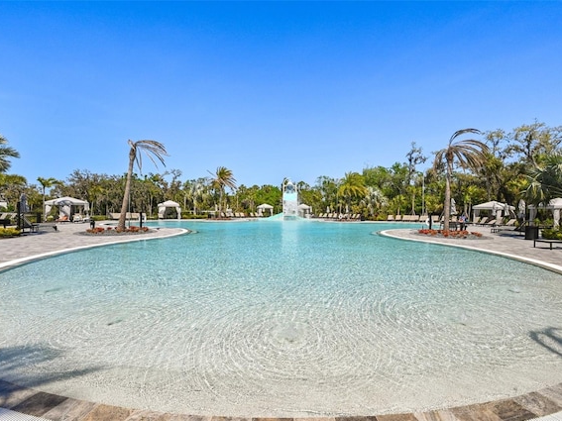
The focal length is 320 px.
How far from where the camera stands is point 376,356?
12.2ft

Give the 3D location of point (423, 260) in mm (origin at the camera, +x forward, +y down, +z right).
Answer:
(10645, 1668, 4801)

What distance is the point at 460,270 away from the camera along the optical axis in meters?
8.83

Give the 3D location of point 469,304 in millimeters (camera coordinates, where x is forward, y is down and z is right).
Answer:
(5689, 1698, 3396)

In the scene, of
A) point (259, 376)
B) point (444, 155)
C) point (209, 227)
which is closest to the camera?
point (259, 376)

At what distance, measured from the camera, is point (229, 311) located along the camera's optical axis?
536cm

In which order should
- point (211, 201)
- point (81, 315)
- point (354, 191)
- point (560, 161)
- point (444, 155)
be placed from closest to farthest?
point (81, 315)
point (560, 161)
point (444, 155)
point (354, 191)
point (211, 201)

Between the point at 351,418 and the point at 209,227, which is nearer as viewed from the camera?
the point at 351,418

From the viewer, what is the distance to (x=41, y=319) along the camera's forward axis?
4.98 meters

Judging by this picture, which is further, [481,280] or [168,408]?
[481,280]

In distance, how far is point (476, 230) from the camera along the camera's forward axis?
2399cm

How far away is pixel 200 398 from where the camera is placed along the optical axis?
9.25ft

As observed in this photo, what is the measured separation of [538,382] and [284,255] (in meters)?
9.07

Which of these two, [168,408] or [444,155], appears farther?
[444,155]

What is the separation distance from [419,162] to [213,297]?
5348cm

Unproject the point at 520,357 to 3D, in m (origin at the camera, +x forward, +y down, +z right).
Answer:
(3.61, 1.68, 2.75)

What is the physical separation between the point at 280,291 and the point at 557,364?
173 inches

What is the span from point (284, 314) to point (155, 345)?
6.62 ft

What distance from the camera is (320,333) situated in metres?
4.44

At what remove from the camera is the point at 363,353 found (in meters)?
3.81

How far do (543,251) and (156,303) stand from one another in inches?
549

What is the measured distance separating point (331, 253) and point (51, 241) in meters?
13.3

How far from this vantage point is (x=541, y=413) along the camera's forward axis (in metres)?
2.39
